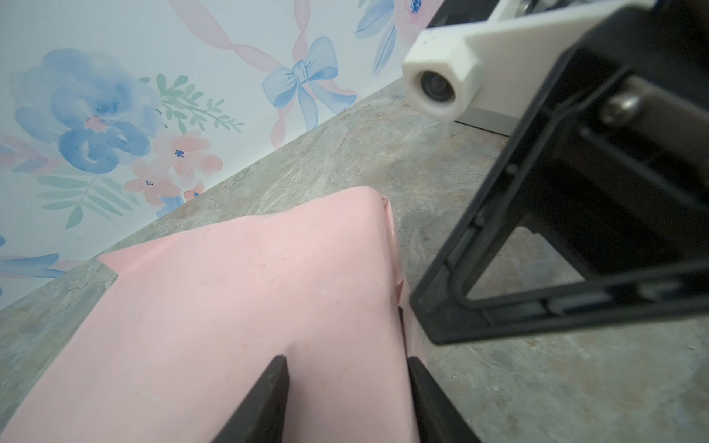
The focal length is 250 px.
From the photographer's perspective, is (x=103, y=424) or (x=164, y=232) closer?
(x=103, y=424)

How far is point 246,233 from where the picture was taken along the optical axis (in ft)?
0.508

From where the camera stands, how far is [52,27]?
11.73 inches

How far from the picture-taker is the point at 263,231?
15.2 cm

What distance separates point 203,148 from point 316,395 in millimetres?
448

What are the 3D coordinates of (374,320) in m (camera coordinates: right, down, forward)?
(0.010, 0.033, 0.094)

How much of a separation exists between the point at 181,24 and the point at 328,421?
1.552 ft

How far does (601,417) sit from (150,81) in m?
0.549

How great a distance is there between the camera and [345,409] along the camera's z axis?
8.2 centimetres

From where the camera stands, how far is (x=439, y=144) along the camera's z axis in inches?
11.90

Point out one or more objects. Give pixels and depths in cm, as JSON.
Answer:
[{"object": "bench", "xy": [537, 383], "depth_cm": 13.3}]

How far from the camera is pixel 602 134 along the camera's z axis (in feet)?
0.189

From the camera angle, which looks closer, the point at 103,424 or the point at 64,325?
the point at 103,424

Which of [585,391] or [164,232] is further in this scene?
[164,232]

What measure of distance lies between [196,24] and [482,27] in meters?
0.418

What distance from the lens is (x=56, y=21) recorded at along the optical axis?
0.975 feet

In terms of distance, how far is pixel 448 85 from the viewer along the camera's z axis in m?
0.119

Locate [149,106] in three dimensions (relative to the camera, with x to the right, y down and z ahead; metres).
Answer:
(-0.295, -0.167, 0.369)
